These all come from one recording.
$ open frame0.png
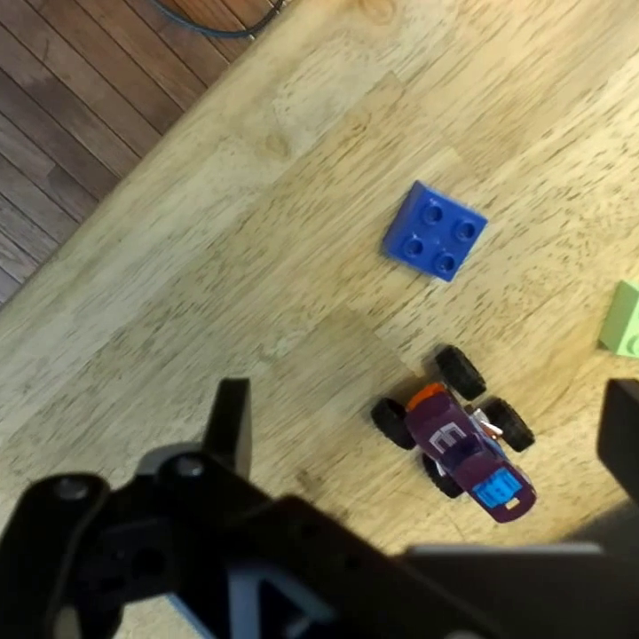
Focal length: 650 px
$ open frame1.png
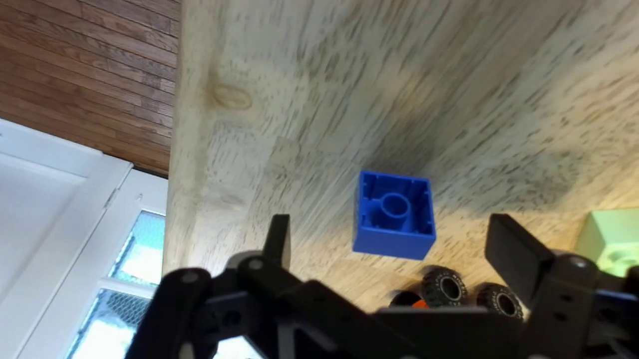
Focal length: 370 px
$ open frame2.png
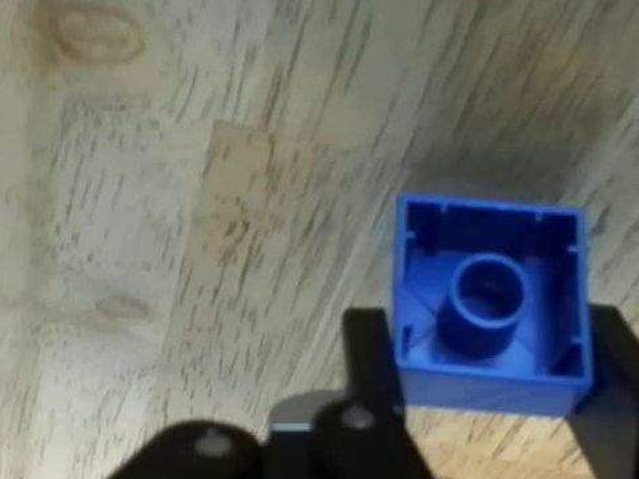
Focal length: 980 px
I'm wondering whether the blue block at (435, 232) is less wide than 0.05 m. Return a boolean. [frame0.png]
true
